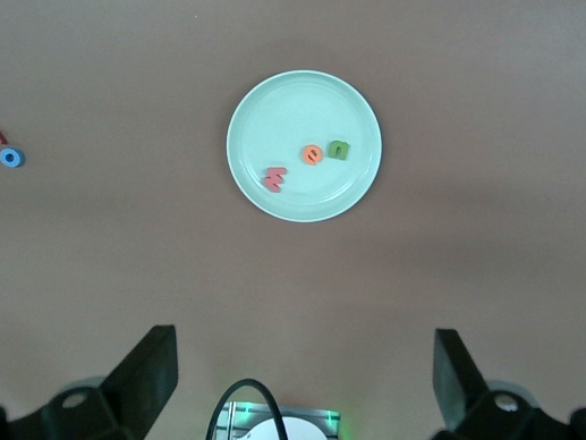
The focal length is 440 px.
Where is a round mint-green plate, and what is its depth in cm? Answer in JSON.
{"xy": [296, 109], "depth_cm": 56.9}
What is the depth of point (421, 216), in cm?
62.3
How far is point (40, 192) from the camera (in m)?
0.587
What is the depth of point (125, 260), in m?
0.619
